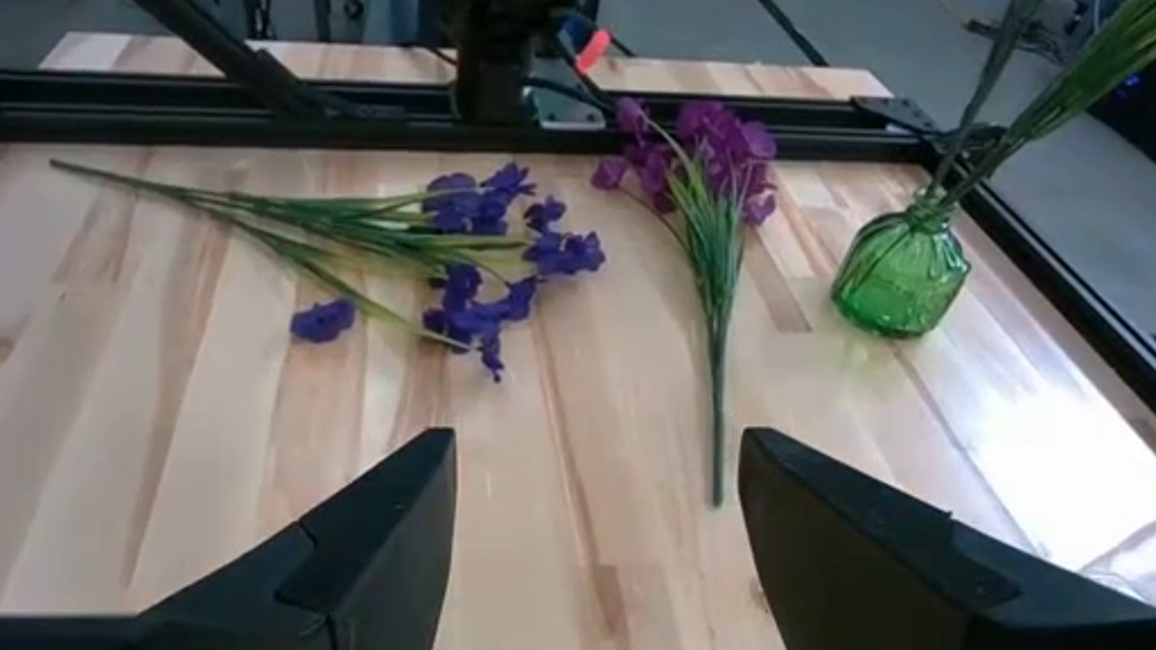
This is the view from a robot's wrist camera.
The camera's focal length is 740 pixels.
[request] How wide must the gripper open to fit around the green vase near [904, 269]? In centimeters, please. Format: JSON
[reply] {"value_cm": 6.4}
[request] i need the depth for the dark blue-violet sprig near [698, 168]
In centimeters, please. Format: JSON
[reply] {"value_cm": 50.7}
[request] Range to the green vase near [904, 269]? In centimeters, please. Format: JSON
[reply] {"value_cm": 42.7}
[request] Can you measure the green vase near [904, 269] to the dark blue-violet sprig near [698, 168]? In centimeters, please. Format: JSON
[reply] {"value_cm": 15.3}
